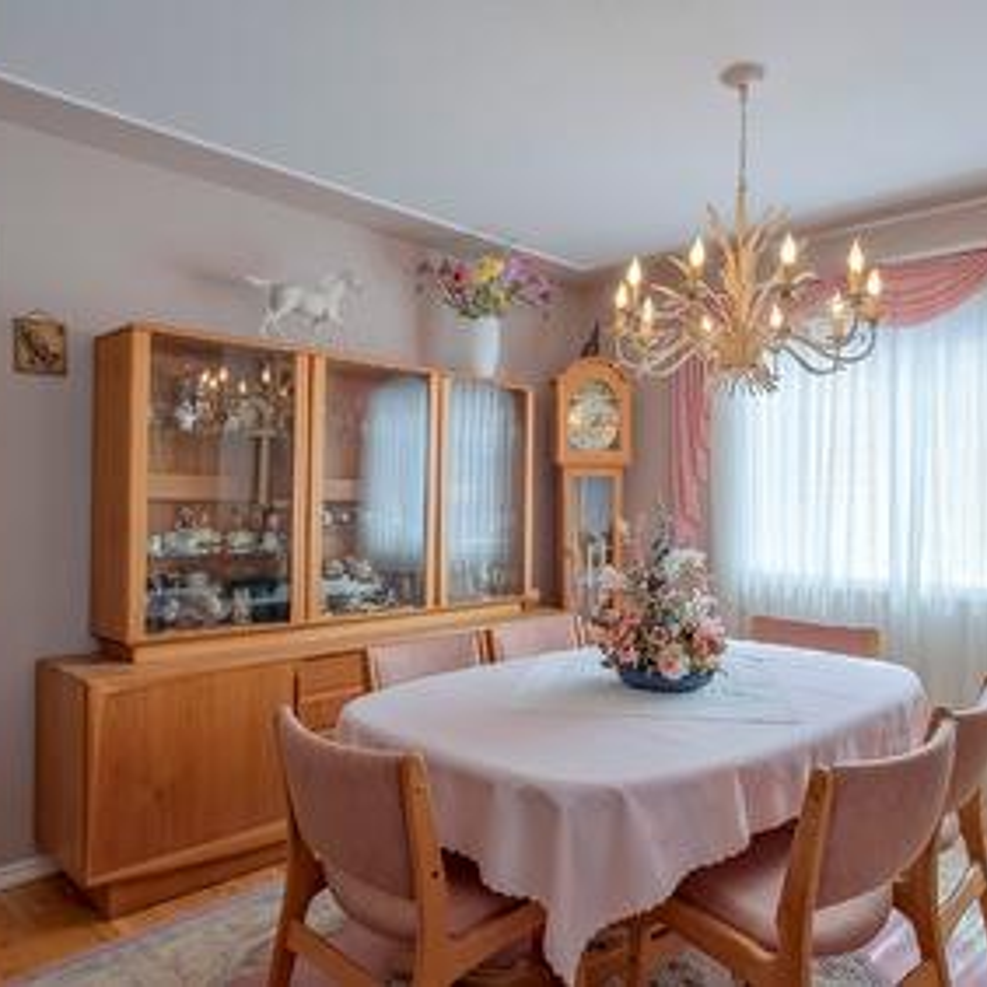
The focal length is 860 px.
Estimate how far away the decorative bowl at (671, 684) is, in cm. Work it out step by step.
Edges: (618, 675), (713, 679)
Physical size ≈ 23.4 cm
Size in the image = sqrt((713 - 618)^2 + (679 - 675)^2) = 95 px
Distance from the camera = focal length * physical size / size in the image = 860 * 23.4 / 95 = 211.8 cm
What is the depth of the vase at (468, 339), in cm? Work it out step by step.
Edges: (482, 316), (482, 379)
Physical size ≈ 26.5 cm
Size in the image = 379 - 316 = 63 px
Distance from the camera = focal length * physical size / size in the image = 860 * 26.5 / 63 = 361.7 cm
